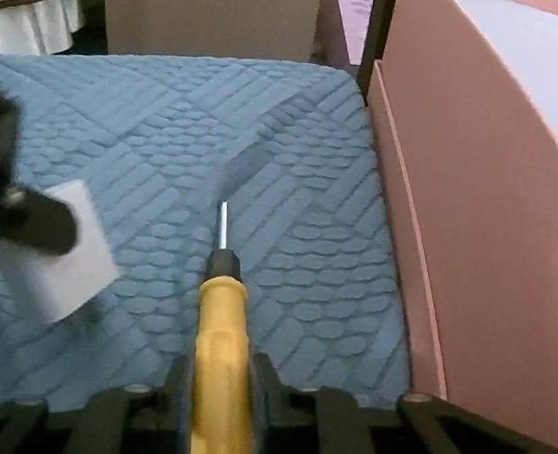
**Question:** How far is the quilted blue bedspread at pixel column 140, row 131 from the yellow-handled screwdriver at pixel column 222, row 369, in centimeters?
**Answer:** 21.1 centimeters

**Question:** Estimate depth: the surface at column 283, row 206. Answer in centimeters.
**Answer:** 27.0 centimeters

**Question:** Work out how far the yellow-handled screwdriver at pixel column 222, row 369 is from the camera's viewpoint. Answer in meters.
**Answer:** 0.131 meters

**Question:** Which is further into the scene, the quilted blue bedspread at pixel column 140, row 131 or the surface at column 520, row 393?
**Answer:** the quilted blue bedspread at pixel column 140, row 131

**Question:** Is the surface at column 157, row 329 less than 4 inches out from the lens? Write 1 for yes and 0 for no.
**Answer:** 0

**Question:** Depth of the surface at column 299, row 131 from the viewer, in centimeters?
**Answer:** 31.8 centimeters

